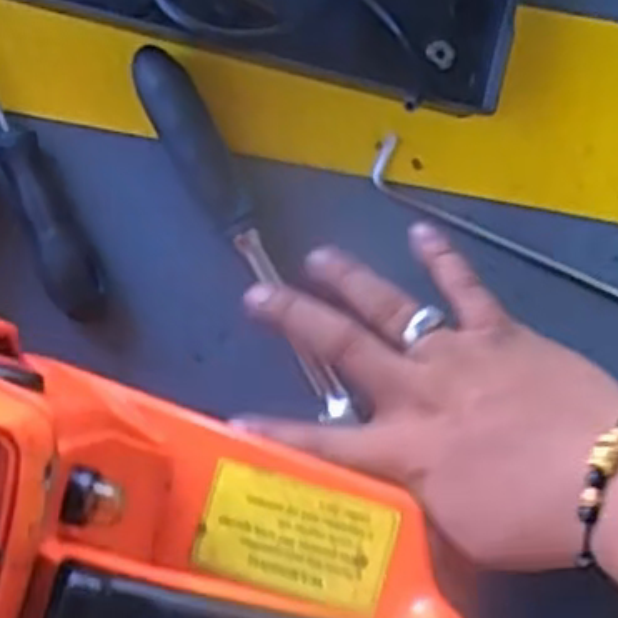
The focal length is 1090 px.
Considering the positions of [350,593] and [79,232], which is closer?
[350,593]

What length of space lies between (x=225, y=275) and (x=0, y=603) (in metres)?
0.240

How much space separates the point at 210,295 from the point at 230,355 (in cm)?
3.2

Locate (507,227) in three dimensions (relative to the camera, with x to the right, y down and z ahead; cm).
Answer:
(9.9, -4.2, 55.5)

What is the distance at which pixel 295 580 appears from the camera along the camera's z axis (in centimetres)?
44.7

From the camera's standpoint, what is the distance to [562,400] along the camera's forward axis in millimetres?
445

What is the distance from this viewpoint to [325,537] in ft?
1.472

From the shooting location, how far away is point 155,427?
0.452 metres

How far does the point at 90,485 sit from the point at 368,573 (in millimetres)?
127

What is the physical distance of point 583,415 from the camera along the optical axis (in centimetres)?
44.0

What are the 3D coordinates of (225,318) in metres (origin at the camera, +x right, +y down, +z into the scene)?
(-0.041, 0.005, 0.539)

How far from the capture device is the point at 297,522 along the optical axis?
44.9 cm

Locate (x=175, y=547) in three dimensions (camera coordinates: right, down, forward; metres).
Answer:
(-0.054, 0.096, 0.448)

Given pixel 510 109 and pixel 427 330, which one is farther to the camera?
pixel 510 109

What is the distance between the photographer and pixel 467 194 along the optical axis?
1.818 feet

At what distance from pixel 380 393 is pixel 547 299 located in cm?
12.9

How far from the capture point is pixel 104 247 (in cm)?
53.8

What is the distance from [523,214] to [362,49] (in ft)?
0.383

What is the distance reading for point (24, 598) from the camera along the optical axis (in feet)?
1.134

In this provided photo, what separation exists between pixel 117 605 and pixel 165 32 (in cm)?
29.2

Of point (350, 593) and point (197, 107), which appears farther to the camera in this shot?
point (197, 107)
